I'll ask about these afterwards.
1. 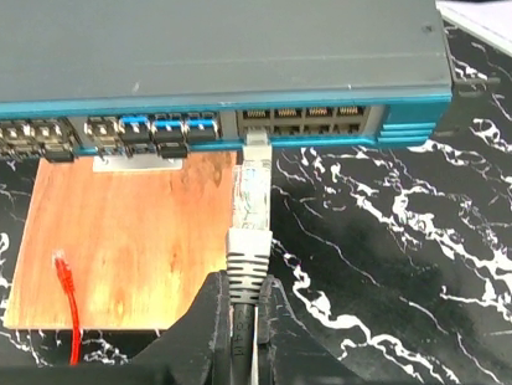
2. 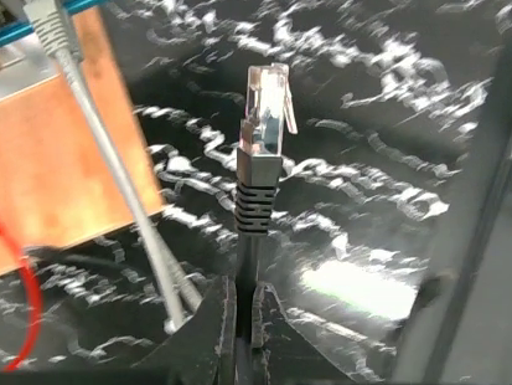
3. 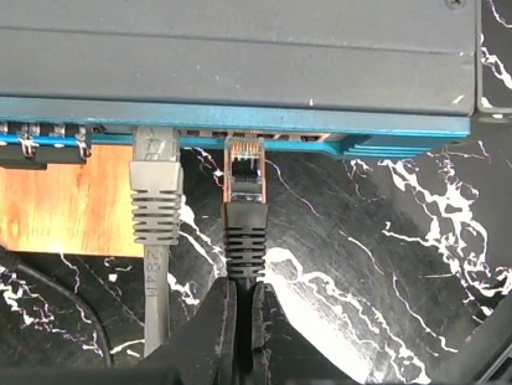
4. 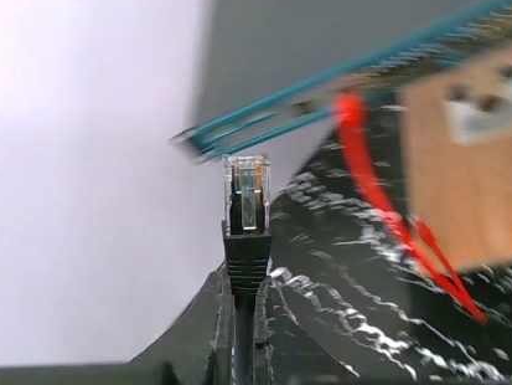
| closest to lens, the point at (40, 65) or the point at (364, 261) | the point at (40, 65) |
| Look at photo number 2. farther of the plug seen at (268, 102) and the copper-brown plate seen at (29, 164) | the copper-brown plate |
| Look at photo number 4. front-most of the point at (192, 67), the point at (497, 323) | the point at (497, 323) |
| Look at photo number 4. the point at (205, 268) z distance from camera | 77 centimeters |
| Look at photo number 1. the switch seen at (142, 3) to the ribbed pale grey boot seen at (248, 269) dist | 15 centimeters |
